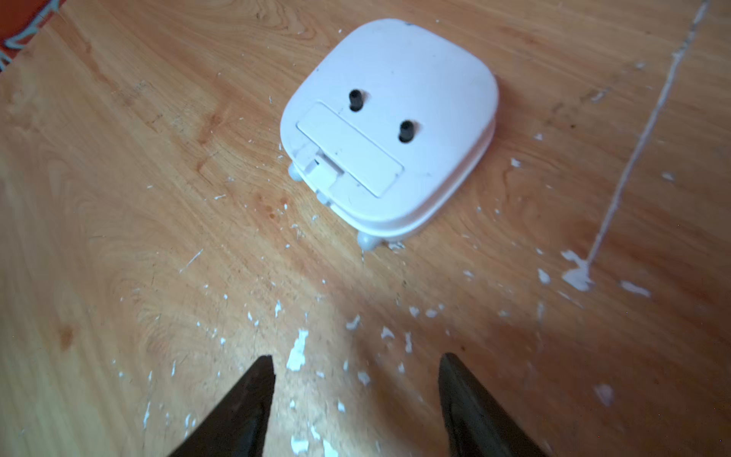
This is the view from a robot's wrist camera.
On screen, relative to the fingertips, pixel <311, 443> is lower.
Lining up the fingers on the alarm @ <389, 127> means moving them 1.4 centimetres right and 7.2 centimetres up.
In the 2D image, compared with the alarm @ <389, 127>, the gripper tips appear lower.
